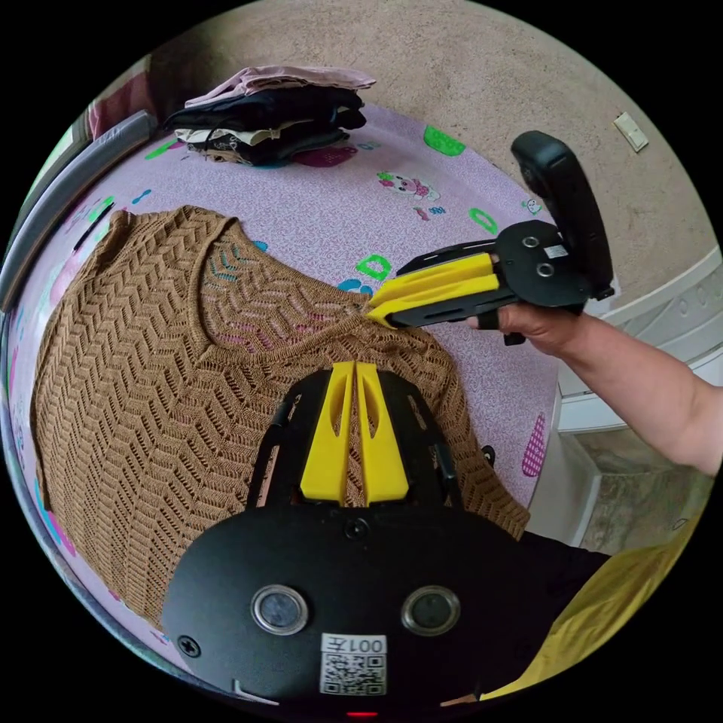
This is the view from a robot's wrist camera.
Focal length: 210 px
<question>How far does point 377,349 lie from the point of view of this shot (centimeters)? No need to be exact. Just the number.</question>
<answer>21</answer>
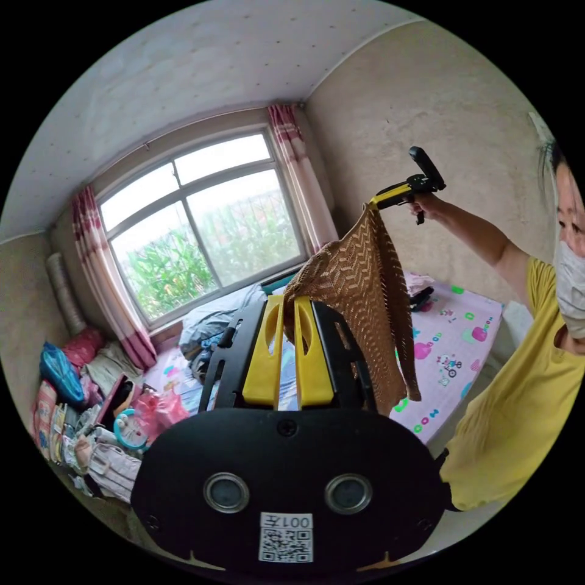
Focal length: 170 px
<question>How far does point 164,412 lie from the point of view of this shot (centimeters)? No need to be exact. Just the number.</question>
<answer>81</answer>
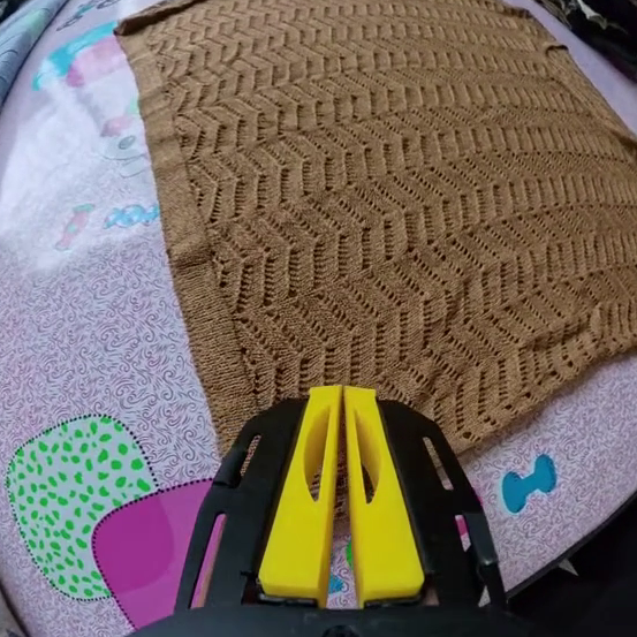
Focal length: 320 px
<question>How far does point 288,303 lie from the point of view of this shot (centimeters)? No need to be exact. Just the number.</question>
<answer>19</answer>
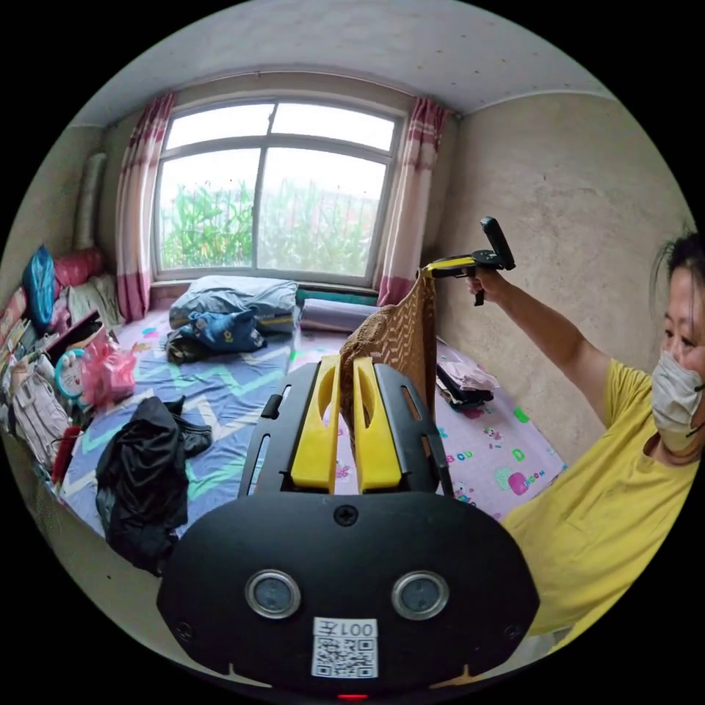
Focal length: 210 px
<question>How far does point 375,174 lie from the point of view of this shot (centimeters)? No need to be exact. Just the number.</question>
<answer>180</answer>
